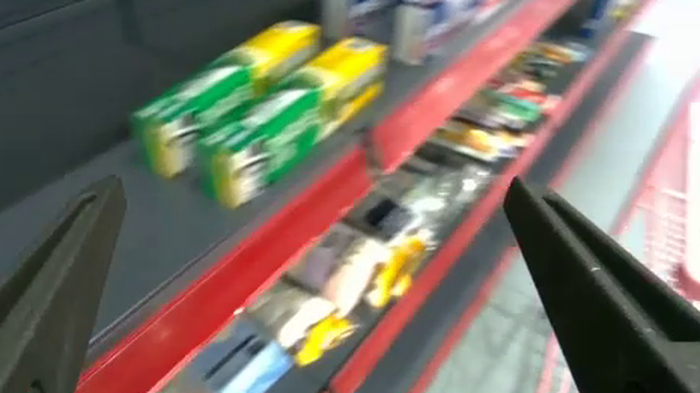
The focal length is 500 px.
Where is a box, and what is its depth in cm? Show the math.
Location: (343, 74)
Opposite edges: (322, 52), (366, 104)
Apparent size = √((366 − 322)² + (104 − 52)²) = 68 px
Physical size ≈ 5.6 cm
Depth = focal length × physical size ÷ apparent size = 500 × 5.6 ÷ 68 = 41.2 cm
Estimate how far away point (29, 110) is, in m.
0.48
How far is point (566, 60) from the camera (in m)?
1.34
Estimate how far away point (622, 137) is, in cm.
192.3
